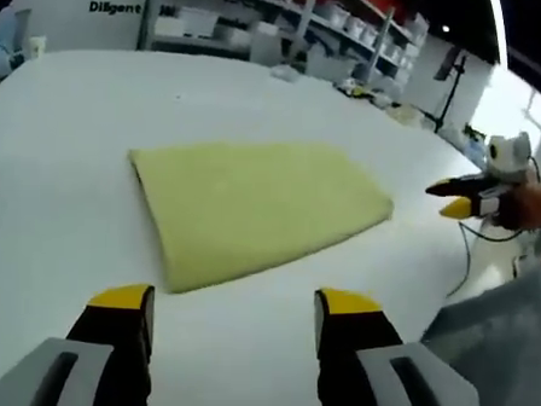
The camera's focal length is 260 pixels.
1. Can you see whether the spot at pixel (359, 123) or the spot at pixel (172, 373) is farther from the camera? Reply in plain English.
Checking the spot at pixel (359, 123) against the spot at pixel (172, 373), the farther from the camera turns out to be the spot at pixel (359, 123).
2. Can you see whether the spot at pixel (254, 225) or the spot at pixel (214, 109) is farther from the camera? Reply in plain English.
Checking the spot at pixel (254, 225) against the spot at pixel (214, 109), the farther from the camera turns out to be the spot at pixel (214, 109).
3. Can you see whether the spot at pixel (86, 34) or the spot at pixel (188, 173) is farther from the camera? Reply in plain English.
Checking the spot at pixel (86, 34) against the spot at pixel (188, 173), the farther from the camera turns out to be the spot at pixel (86, 34).
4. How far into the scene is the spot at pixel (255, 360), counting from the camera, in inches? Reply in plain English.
The distance from the camera to the spot at pixel (255, 360) is 6.8 inches.
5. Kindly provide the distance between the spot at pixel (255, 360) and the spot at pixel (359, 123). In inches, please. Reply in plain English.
distance from the spot at pixel (255, 360) to the spot at pixel (359, 123) is roughly 33.0 inches
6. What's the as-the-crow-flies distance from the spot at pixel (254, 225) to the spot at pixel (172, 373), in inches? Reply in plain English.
A straight line from the spot at pixel (254, 225) to the spot at pixel (172, 373) would be 7.1 inches long.
